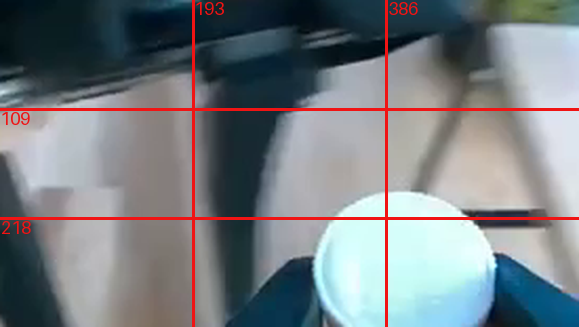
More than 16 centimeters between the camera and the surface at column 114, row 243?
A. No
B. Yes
B.
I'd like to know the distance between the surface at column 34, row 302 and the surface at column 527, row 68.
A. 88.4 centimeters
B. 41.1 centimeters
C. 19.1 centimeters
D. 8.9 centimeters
C.
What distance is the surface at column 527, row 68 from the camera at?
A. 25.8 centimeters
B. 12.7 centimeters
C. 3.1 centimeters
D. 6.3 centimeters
A.
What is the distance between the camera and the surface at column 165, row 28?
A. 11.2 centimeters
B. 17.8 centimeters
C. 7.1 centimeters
B.
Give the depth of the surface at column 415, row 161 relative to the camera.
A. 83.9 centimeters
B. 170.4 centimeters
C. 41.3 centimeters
C.
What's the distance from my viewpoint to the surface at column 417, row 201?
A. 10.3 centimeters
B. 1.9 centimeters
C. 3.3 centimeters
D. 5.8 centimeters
A.
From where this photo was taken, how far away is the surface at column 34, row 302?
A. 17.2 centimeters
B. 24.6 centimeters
A.
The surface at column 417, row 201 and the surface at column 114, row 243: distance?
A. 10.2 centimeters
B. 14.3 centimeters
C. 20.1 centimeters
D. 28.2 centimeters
D.
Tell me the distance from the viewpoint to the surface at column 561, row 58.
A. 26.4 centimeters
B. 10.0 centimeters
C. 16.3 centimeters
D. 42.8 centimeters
A.
